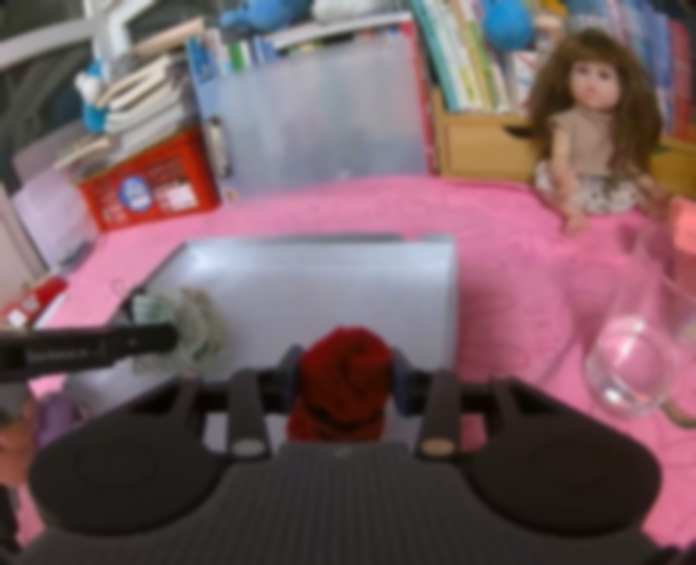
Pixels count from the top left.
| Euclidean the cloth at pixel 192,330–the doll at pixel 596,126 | 45.1 centimeters. |
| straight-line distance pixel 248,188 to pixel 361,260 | 27.1 centimeters. |
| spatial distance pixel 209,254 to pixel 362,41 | 33.7 centimeters. |
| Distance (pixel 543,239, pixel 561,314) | 10.5 centimeters. |
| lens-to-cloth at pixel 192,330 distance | 19.9 centimeters. |
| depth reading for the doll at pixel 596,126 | 25.9 centimeters. |
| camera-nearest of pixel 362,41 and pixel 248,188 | Pixel 362,41. |
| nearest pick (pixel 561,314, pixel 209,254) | Pixel 561,314. |
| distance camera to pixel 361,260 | 29.2 centimeters. |
